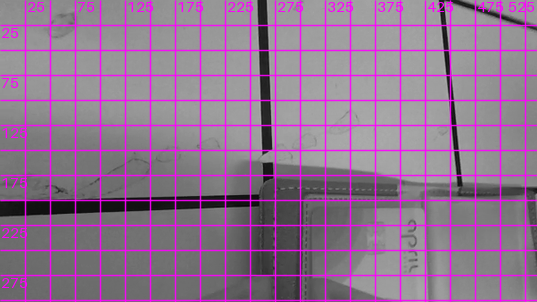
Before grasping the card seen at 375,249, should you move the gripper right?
Yes
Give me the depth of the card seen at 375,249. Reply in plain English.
The z-distance from the camera to the card seen at 375,249 is 11.5 cm.
